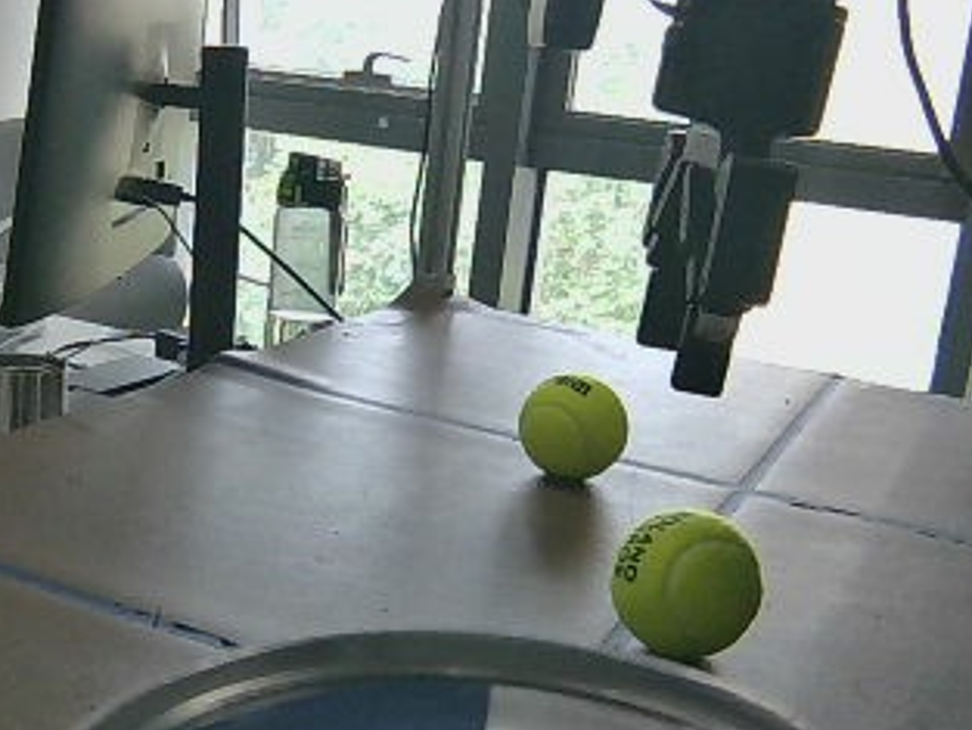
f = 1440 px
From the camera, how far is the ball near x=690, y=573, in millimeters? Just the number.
638
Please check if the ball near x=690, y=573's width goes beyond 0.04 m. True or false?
True.
